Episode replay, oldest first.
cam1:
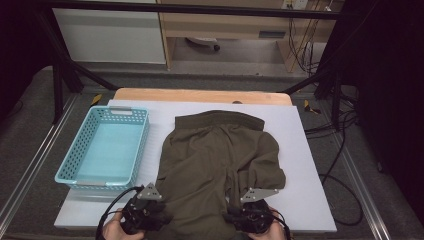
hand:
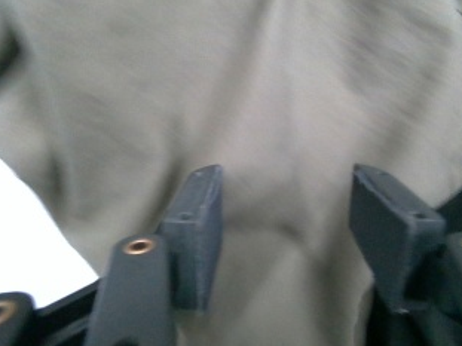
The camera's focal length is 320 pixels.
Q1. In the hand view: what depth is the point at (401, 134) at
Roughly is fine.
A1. 13 cm.

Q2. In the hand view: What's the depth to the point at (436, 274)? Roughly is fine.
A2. 7 cm.

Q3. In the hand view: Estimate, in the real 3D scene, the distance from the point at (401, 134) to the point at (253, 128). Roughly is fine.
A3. 7 cm.

